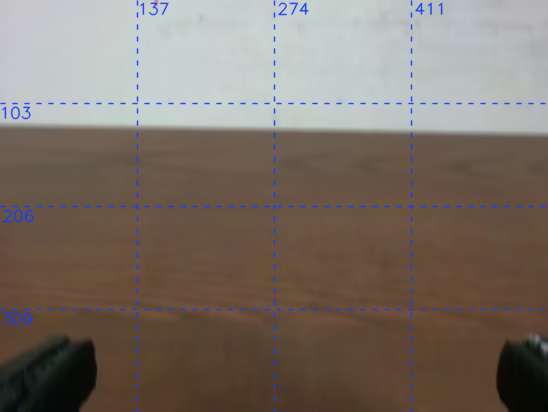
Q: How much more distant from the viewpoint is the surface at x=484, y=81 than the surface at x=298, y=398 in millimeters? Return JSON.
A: {"answer_mm": 290}
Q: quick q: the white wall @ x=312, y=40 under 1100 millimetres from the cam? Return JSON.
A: {"answer": true}
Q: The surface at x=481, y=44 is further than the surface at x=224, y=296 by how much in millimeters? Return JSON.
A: {"answer_mm": 189}
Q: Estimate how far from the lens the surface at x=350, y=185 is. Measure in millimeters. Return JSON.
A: {"answer_mm": 484}
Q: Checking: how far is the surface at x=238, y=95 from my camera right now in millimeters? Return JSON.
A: {"answer_mm": 603}
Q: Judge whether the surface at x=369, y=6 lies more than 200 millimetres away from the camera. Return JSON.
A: {"answer": true}
